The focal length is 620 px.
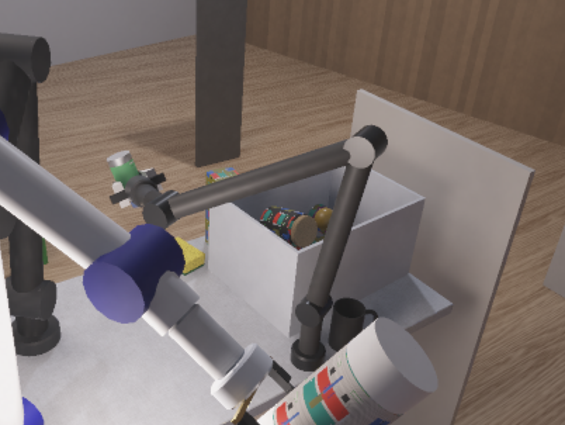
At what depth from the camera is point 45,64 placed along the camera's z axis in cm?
106.6

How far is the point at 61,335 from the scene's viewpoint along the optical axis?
1.27 meters

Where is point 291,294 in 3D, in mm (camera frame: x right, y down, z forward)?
(19, 168, 1268)

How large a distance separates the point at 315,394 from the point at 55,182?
355mm

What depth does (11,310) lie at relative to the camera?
1172 mm

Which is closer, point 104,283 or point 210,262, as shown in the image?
point 104,283

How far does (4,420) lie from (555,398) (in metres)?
1.95

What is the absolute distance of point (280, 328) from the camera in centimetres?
133.8

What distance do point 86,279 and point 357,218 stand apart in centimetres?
106.3

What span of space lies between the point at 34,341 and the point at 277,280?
1.626ft

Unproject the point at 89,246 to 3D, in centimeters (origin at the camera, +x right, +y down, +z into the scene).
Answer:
(-20.3, 3.6, 64.7)

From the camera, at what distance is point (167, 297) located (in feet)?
2.13

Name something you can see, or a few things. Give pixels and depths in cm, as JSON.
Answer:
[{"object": "jar", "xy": [290, 225], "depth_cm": 139.0}, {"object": "mug", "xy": [345, 325], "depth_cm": 126.1}, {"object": "bottle", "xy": [326, 418], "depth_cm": 61.8}]

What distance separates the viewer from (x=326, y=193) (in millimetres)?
1680

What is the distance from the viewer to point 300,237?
1.39m

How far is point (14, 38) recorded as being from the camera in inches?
40.20
